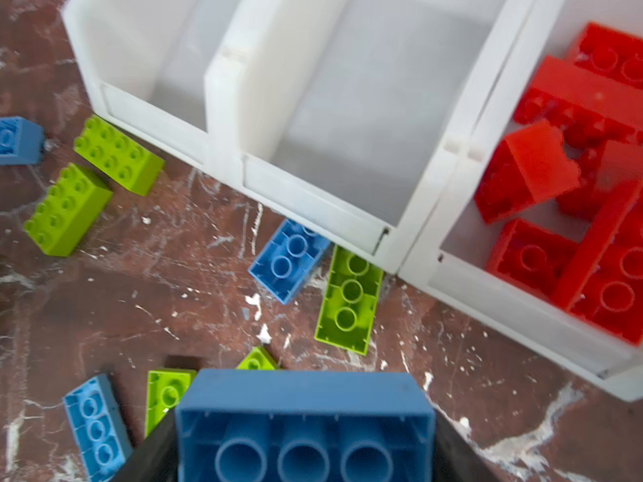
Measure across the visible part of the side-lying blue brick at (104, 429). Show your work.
Physical size ≈ 3.8 cm
Edges: (74, 439), (123, 423)
Size in pixels = √((123 - 74)² + (439 - 423)²) = 52 px
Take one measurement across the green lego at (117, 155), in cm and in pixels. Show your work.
Physical size ≈ 6.7 cm
Edges: (83, 132), (154, 180)
Size in pixels = √((154 - 83)² + (180 - 132)²) = 86 px
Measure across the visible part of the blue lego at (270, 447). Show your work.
Physical size ≈ 5.8 cm
Edges: (179, 447), (432, 447)
Size in pixels = 432 - 179 = 253 px
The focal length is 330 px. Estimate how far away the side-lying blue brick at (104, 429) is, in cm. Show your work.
Distance = focal length × physical size / size in pixels = 330 × 3.8 / 52 = 24.1 cm
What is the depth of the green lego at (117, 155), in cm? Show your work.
Distance = focal length × physical size / size in pixels = 330 × 6.7 / 86 = 25.7 cm
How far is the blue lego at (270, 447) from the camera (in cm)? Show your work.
Distance = focal length × physical size / size in pixels = 330 × 5.8 / 253 = 7.6 cm
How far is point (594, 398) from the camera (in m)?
0.187
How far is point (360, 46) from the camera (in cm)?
23.9
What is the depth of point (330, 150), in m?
0.234
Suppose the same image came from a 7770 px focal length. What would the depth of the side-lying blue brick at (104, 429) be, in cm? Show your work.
Distance = focal length × physical size / size in pixels = 7770 × 3.8 / 52 = 567.8 cm
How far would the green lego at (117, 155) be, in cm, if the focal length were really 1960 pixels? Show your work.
Distance = focal length × physical size / size in pixels = 1960 × 6.7 / 86 = 152.7 cm
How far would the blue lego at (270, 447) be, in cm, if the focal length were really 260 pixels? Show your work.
Distance = focal length × physical size / size in pixels = 260 × 5.8 / 253 = 6.0 cm
